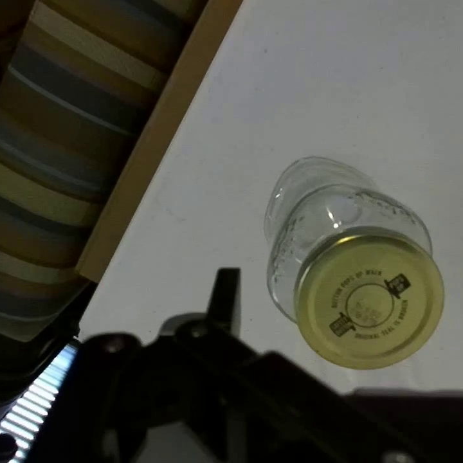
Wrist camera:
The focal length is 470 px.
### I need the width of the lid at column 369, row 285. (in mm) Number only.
63

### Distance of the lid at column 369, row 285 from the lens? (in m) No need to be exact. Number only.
0.20

